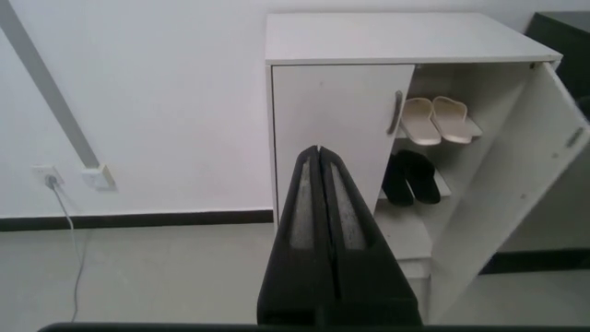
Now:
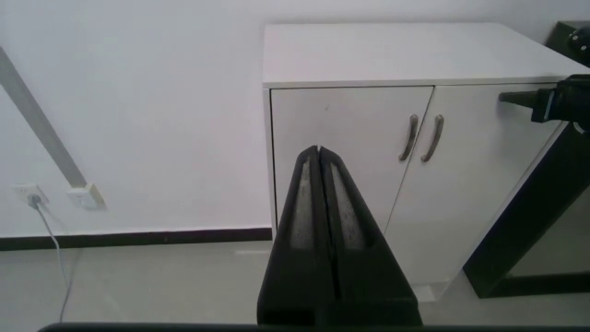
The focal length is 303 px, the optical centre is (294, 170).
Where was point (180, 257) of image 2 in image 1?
[186, 237]
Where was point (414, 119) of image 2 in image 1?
[398, 95]
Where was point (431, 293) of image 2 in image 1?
[422, 270]
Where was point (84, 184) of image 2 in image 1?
[97, 165]
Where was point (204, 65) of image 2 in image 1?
[211, 52]
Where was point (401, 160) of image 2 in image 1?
[388, 133]
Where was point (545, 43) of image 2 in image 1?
[523, 32]
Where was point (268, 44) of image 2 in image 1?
[270, 30]
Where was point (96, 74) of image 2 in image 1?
[112, 60]
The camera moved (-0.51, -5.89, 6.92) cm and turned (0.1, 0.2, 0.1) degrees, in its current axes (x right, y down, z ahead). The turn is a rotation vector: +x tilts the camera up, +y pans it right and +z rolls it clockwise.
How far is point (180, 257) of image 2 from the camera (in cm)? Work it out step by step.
Same point in image 1: (186, 237)
Lens distortion: small
Corrected for the turn = (186, 237) rotated by (-0.1, -0.2, -0.1) degrees = (185, 238)
Disparity in y = 238 - 257 = -19 px
Pixels from centre = 238 - 170 = 68 px
Depth = (focal length * move down - pixels from centre * move ahead) / disparity = (303 * (-5.89) - 68 * 6.92) / (-19) = (-1784.67 - 470.56) / (-19) = -2255.23 / (-19) = 118.7 cm
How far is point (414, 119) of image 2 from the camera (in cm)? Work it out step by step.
Same point in image 1: (398, 95)
Lens distortion: small
Corrected for the turn = (398, 95) rotated by (-0.1, -0.2, -0.1) degrees = (397, 95)
Disparity in y = 95 - 119 = -24 px
Pixels from centre = 95 - 170 = -75 px
Depth = (focal length * move down - pixels from centre * move ahead) / disparity = (303 * (-5.89) - (-75) * 6.92) / (-24) = (-1784.67 - (-519)) / (-24) = -1265.67 / (-24) = 52.7 cm
